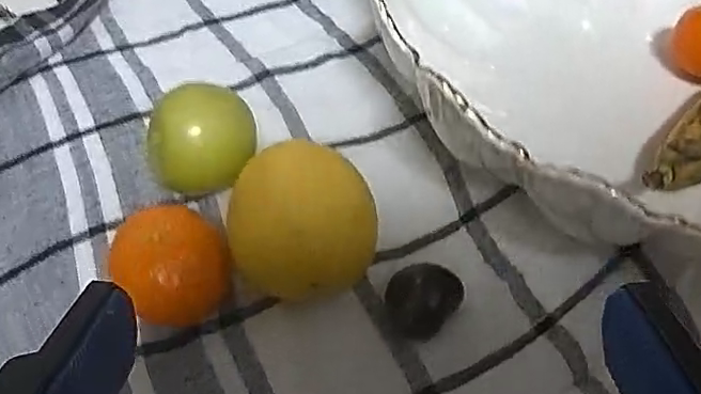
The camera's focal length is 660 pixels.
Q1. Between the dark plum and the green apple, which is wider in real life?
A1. The green apple.

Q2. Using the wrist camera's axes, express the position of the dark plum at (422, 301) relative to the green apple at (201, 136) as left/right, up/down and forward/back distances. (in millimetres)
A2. Right by 85 mm; down by 58 mm; back by 29 mm.

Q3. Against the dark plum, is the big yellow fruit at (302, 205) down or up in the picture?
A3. Up.

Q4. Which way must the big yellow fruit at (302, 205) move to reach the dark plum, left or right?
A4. Right.

